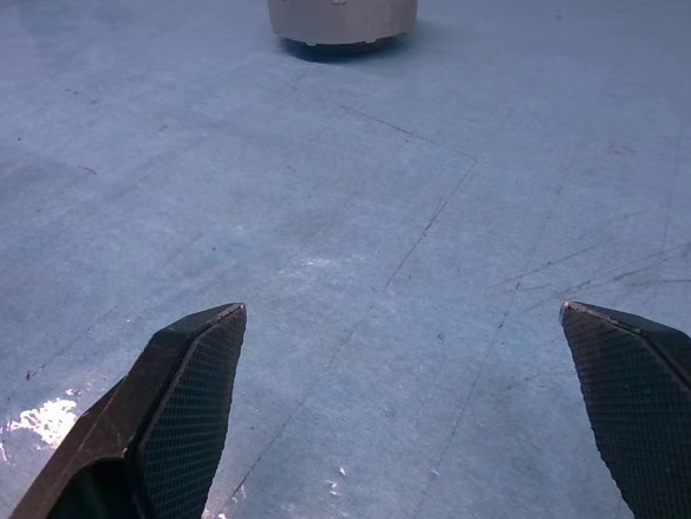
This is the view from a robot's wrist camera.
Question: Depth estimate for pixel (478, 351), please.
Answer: Approximately 5.3 inches.

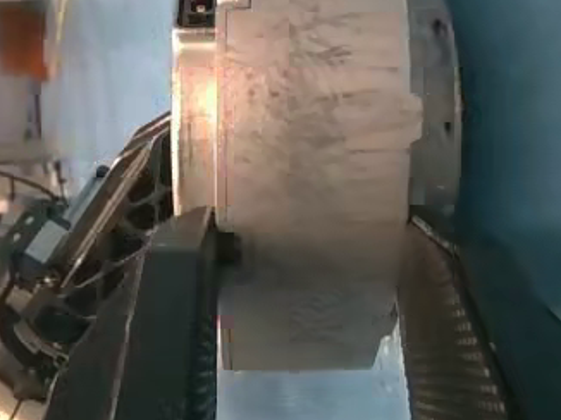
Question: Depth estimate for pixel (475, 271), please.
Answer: Approximately 3.1 inches.

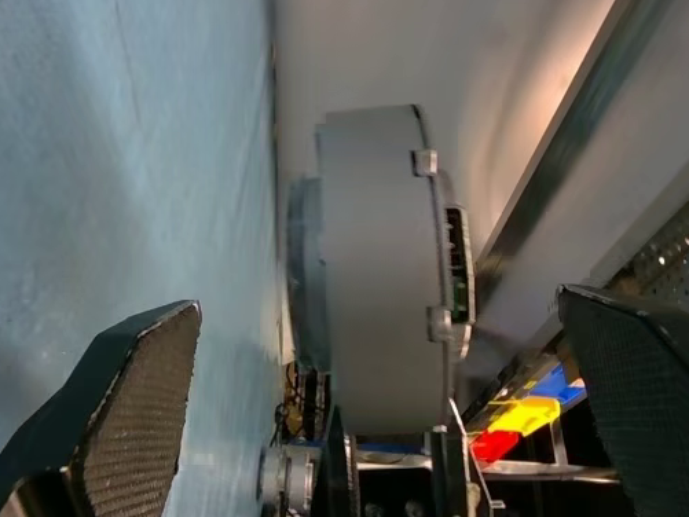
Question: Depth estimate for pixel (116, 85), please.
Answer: Approximately 7.3 inches.

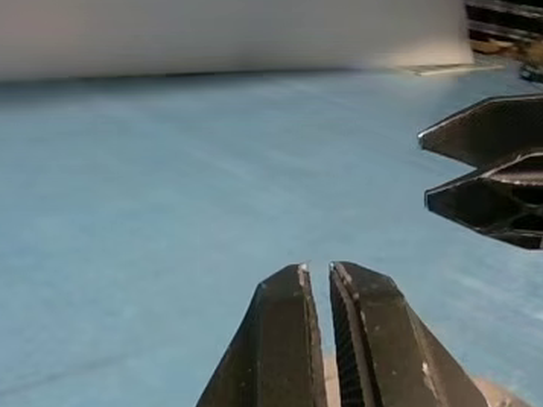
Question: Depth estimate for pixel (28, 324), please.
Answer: Approximately 9.9 inches.

